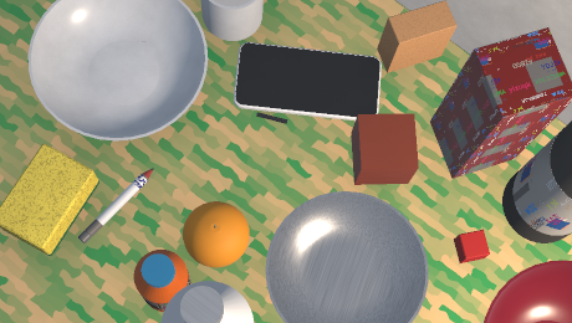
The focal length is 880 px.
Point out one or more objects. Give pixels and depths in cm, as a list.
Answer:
- bowl (117, 59): 98.3 cm
- box (415, 36): 92.7 cm
- pen (115, 206): 92.7 cm

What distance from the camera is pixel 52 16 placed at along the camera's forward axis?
3.139 ft

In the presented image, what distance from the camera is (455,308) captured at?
36.33 inches

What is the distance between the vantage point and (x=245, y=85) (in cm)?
97.7

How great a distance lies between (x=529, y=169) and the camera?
87.7 centimetres

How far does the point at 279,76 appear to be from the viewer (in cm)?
98.2

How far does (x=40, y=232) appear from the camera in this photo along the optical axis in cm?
88.4

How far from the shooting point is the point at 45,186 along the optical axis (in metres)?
0.898

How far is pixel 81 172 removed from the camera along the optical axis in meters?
0.905

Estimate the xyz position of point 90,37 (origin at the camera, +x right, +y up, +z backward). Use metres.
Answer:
(-0.214, 0.135, -0.985)
